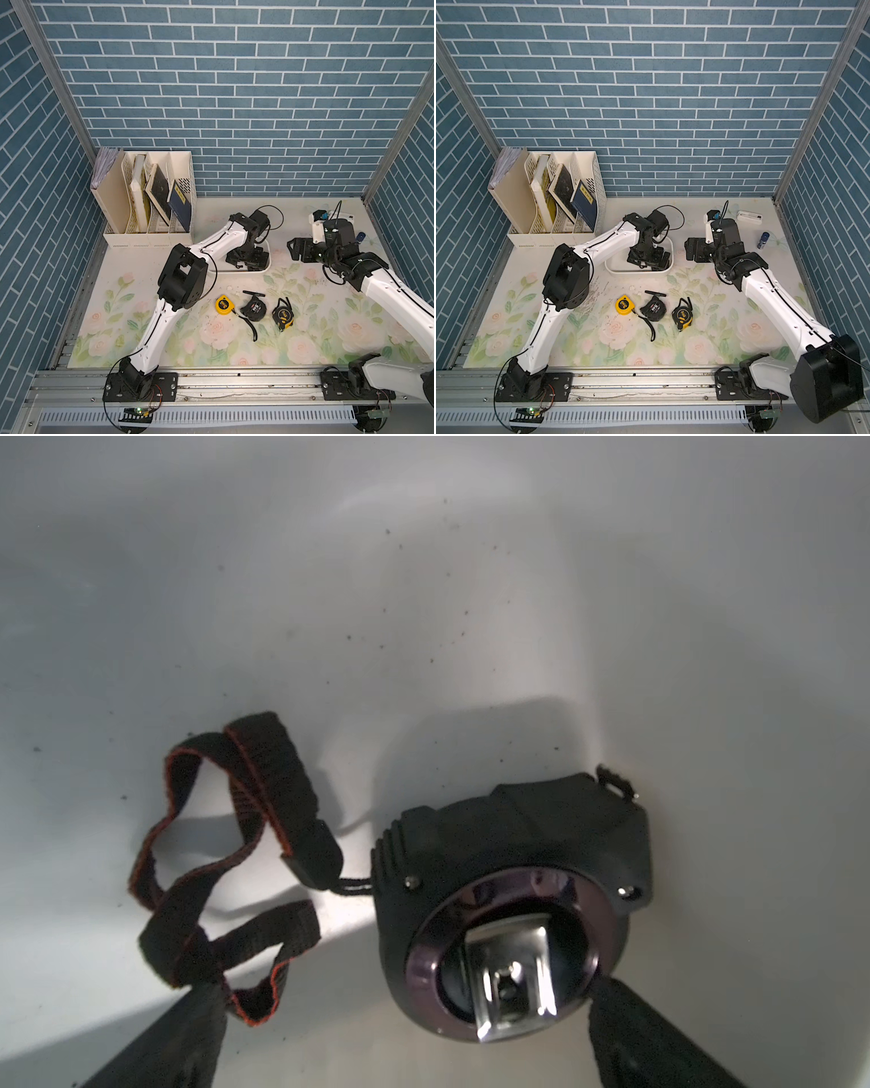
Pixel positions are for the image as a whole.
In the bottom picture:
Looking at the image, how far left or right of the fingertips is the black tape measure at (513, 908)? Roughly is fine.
right 2 cm
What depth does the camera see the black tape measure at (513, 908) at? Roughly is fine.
approximately 8 cm
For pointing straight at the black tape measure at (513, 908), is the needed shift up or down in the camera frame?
up
